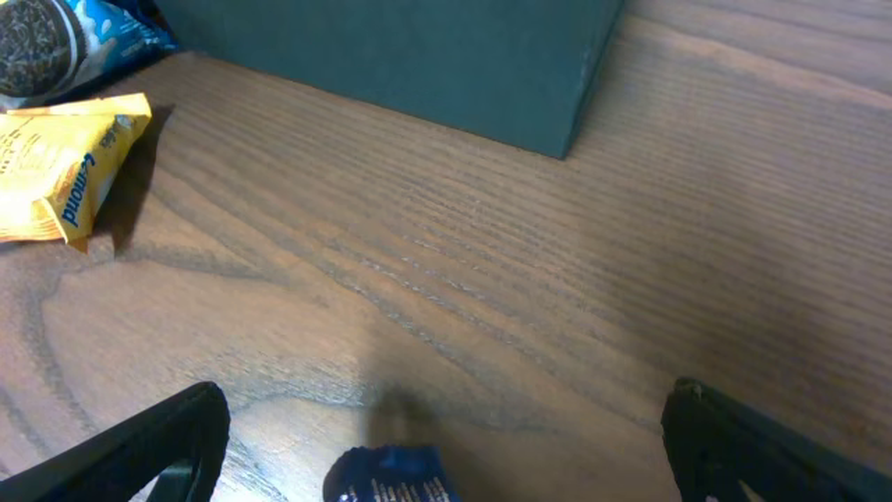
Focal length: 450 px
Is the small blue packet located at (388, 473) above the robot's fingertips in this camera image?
no
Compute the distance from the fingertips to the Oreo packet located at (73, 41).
9.3 inches
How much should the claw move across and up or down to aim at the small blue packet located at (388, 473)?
0.6 inches to the left and 1.2 inches down
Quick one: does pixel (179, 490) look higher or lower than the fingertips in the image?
lower
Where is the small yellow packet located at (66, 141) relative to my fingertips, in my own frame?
5.8 inches to the left, 1.4 inches up and 4.1 inches forward
